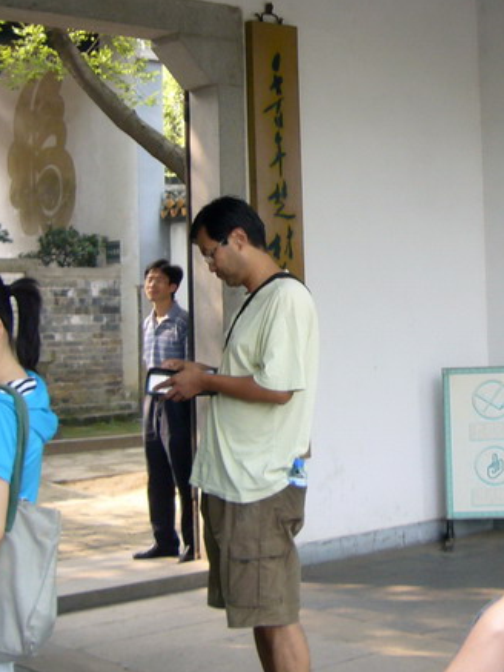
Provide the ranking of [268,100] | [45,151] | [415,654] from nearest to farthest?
[415,654]
[268,100]
[45,151]

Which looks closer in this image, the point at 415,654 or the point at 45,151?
the point at 415,654

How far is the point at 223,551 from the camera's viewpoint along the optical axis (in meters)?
3.80

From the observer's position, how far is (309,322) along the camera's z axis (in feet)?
12.5

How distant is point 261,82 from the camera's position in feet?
21.8

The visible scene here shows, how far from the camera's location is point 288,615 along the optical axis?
375 cm

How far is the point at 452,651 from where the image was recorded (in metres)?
5.28

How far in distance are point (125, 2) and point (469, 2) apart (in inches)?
99.7

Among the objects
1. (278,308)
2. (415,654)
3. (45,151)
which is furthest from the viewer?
(45,151)

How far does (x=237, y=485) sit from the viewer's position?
3783mm

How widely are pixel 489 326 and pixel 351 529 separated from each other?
160 cm

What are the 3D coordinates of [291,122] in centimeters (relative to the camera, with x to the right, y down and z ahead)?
(21, -113, 676)

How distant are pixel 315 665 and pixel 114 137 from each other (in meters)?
13.6

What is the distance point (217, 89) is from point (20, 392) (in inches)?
158

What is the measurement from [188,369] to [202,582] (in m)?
3.17

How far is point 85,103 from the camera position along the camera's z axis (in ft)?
59.8

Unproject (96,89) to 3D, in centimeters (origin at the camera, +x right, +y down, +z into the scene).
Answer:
(-141, -222, 1167)

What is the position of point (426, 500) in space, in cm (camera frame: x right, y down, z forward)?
(102, 95, 754)

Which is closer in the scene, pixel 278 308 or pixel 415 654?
pixel 278 308

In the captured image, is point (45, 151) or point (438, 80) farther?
point (45, 151)

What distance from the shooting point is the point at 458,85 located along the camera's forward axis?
7.70 m

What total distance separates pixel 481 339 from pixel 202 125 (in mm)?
2318

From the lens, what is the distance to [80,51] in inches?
510
